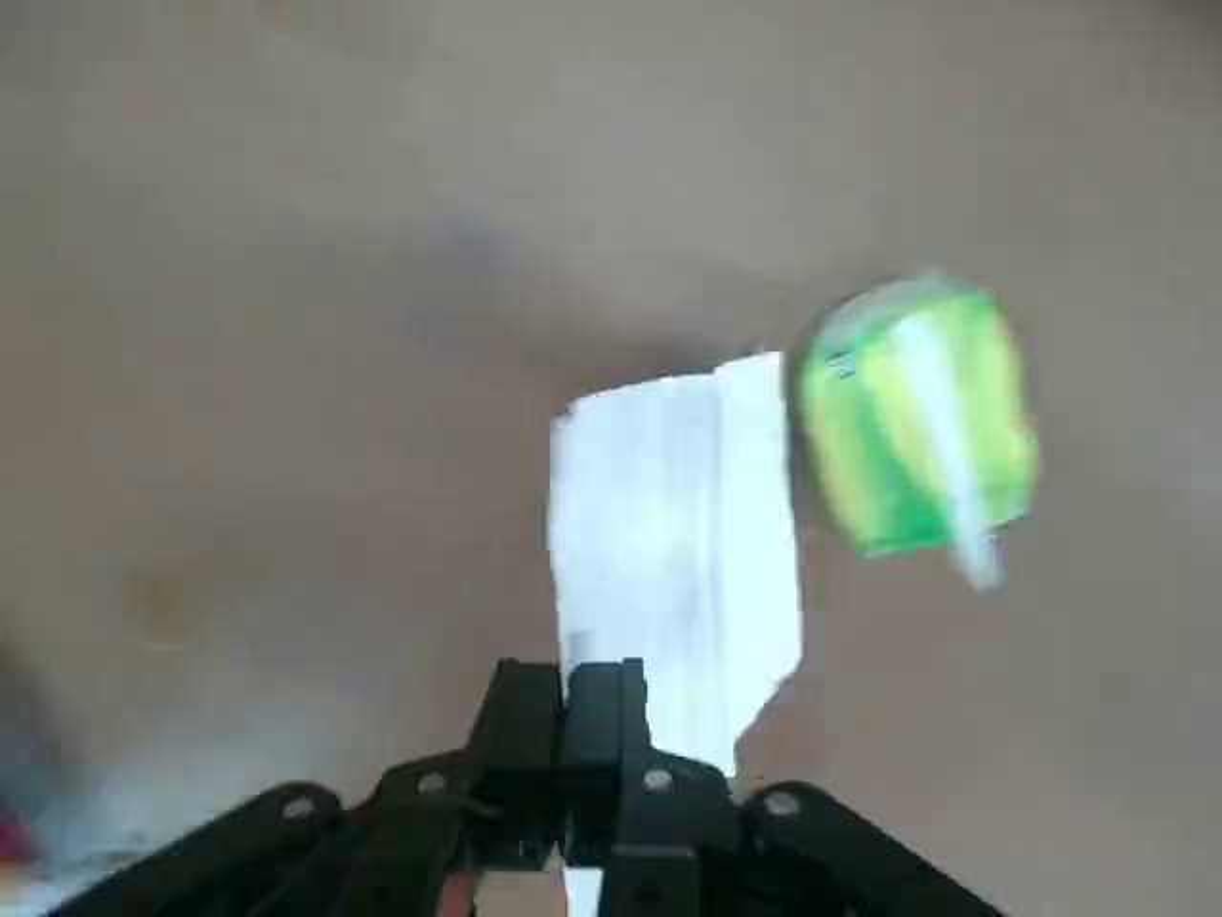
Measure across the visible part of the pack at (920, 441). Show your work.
Real size ≈ 14.6 cm
Endpoints: (884, 285), (944, 545)
Size in the image = sqrt((944 - 884)^2 + (545 - 285)^2) = 267 px
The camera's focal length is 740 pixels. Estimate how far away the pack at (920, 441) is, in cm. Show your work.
Depth = focal length * real size / size in the image = 740 * 14.6 / 267 = 40.5 cm
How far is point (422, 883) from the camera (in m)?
0.078
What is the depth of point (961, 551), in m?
0.466
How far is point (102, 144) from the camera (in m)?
0.397
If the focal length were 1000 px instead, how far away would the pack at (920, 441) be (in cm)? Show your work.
Depth = focal length * real size / size in the image = 1000 * 14.6 / 267 = 54.7 cm
